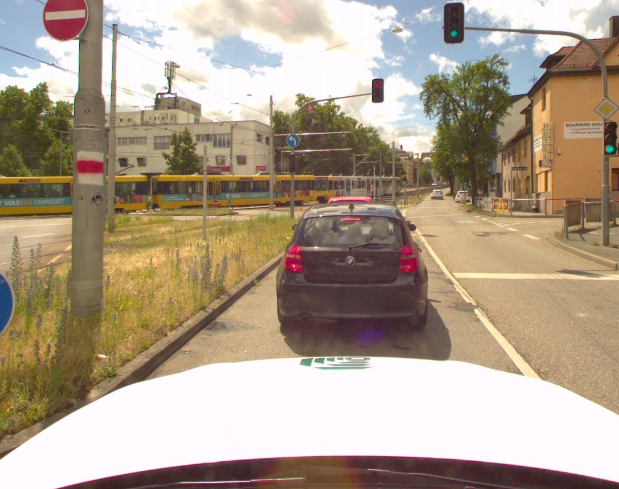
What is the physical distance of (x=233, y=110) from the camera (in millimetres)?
21612

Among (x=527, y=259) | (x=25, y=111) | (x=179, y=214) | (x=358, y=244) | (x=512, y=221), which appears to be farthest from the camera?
(x=25, y=111)

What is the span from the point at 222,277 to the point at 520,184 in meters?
34.9

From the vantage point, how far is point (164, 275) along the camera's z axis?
7568mm

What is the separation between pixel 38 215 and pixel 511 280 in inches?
1550

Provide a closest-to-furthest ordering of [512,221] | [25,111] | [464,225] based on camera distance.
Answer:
[464,225] → [512,221] → [25,111]

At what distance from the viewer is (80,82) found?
499cm

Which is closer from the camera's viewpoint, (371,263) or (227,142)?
(371,263)

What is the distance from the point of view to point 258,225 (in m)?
15.6

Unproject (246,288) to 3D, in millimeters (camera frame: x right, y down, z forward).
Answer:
(-965, 637, 6868)

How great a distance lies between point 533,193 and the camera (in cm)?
2930

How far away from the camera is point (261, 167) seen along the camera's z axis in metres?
68.7

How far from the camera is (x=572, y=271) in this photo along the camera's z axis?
8258 mm

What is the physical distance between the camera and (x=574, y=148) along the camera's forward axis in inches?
976

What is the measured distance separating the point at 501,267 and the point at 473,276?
1.34 metres

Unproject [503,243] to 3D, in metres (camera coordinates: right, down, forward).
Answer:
(5.73, -0.04, 12.62)

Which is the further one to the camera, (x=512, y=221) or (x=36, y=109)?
(x=36, y=109)

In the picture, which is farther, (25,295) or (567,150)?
(567,150)

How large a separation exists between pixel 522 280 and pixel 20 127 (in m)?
79.6

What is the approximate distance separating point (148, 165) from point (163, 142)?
15.6 feet

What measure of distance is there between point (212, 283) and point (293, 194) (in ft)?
139

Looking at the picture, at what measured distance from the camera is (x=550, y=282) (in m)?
7.30

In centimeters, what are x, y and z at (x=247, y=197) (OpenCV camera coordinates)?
(-635, -489, 4485)
